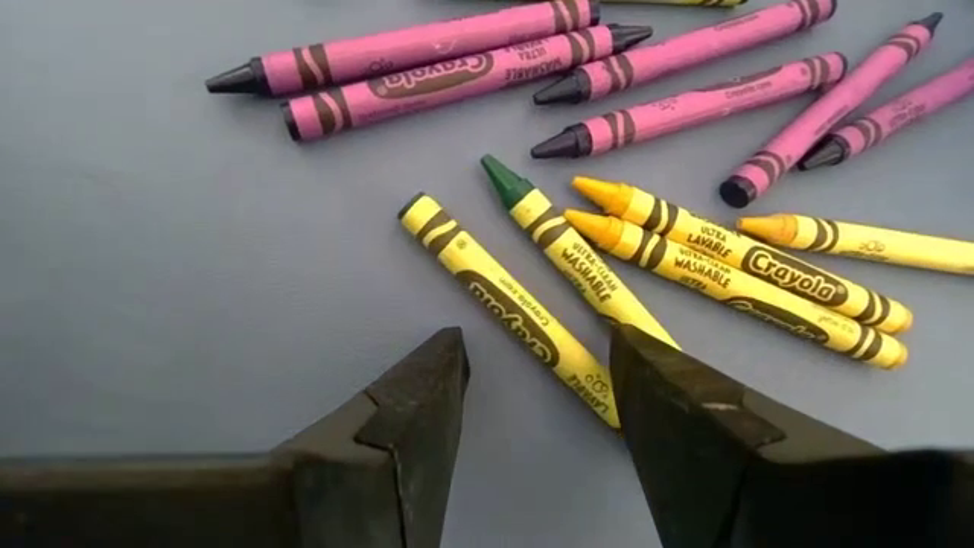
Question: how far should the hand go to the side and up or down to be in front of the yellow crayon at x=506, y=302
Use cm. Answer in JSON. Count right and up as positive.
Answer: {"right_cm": -0.6, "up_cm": 1.2}

